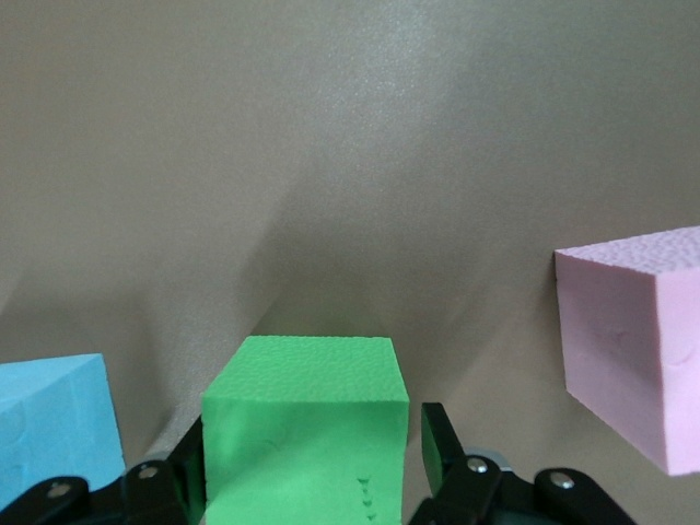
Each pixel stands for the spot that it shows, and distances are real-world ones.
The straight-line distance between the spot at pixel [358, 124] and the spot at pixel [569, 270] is 9.9 centimeters.
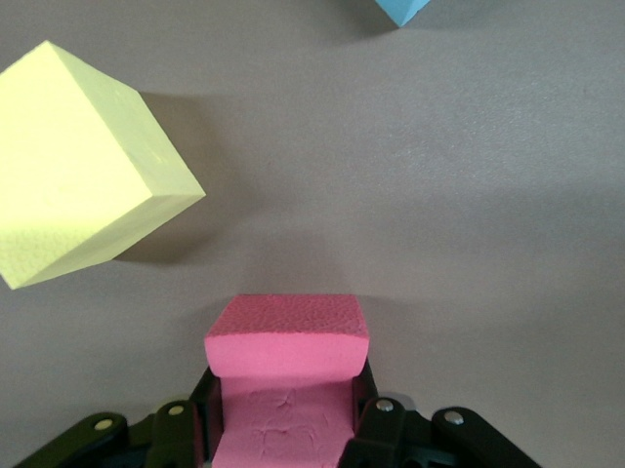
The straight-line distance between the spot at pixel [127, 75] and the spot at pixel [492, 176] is 18.4 centimeters.
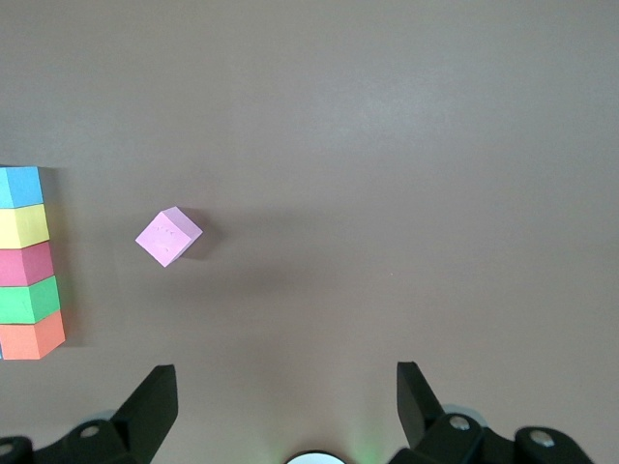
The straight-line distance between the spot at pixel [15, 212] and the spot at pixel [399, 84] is 60.3 centimeters.
